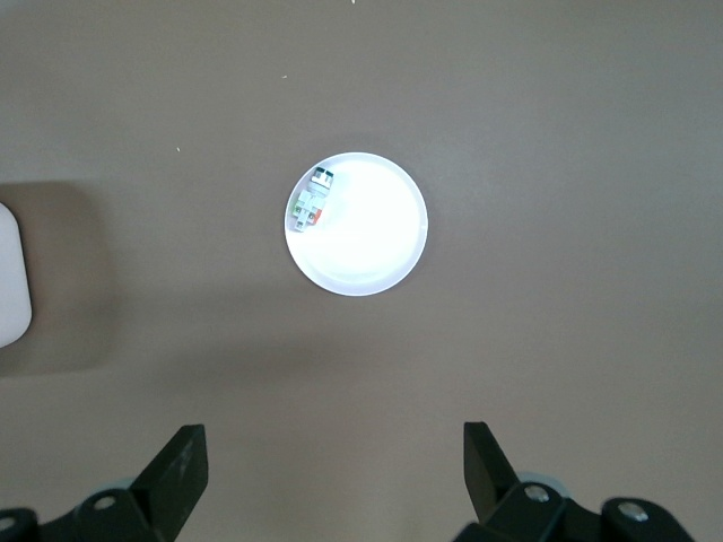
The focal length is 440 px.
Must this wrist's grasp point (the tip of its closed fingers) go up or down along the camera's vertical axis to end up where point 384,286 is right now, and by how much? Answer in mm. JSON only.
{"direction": "up", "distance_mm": 42}

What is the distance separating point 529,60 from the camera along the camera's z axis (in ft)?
1.834

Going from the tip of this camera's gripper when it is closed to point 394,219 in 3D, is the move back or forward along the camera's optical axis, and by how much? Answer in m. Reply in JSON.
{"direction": "forward", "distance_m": 0.414}

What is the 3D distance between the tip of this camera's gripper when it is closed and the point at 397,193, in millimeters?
444

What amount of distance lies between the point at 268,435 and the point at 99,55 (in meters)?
0.547

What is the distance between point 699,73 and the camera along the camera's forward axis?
562 mm

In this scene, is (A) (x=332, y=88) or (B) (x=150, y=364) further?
(B) (x=150, y=364)

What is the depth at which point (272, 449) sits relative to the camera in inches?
24.07

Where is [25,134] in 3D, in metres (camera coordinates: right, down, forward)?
(-0.440, -0.179, 0.563)

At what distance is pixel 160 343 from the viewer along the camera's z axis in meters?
0.594

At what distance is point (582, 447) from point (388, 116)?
0.532 meters

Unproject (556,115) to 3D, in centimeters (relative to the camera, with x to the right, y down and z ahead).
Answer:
(25.1, -20.5, 56.7)

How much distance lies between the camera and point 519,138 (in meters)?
0.569

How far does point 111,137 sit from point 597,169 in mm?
639

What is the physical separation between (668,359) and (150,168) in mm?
749

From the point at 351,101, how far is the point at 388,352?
1.104 feet

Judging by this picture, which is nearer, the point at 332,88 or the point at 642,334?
the point at 332,88

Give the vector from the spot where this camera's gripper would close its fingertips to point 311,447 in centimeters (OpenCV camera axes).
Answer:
(-6.3, 18.6, 44.8)

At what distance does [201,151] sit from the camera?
1.861ft

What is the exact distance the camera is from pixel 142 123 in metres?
0.563

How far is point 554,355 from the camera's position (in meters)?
0.601

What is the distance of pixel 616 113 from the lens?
567 mm

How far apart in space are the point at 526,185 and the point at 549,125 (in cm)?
8.2

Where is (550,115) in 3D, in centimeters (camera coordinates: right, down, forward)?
(24.4, -20.5, 56.7)
